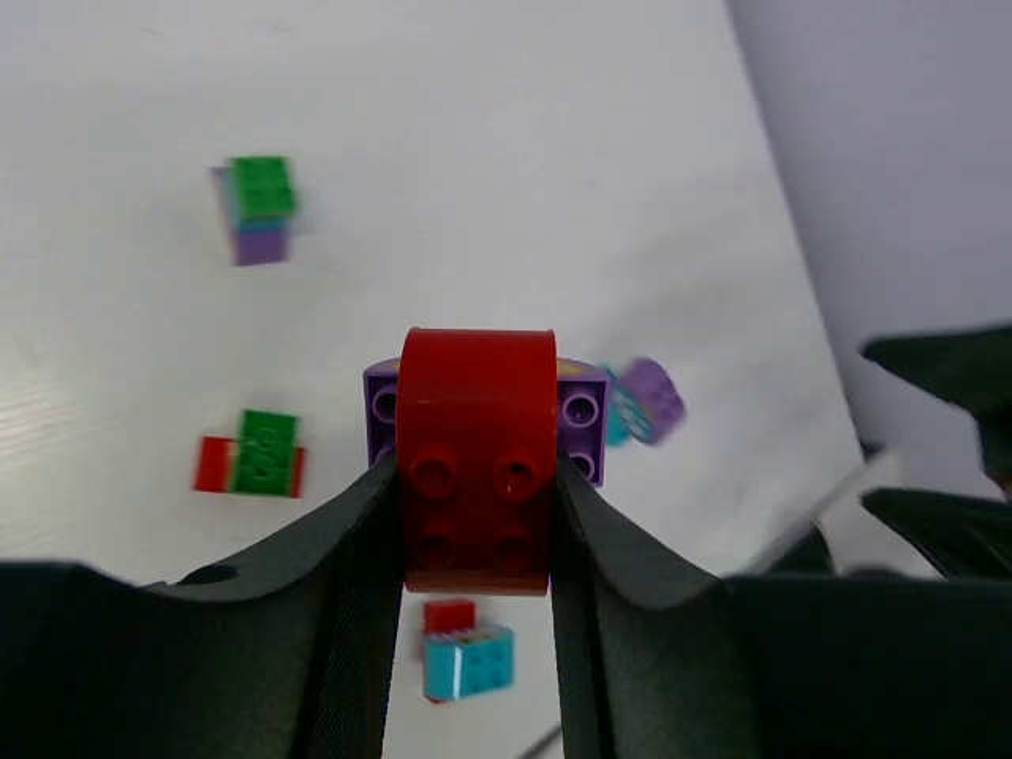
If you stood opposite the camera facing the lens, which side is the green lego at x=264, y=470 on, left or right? Right.
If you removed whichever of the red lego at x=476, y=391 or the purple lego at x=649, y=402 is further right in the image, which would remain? The red lego.
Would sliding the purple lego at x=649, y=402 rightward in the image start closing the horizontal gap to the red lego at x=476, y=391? No.
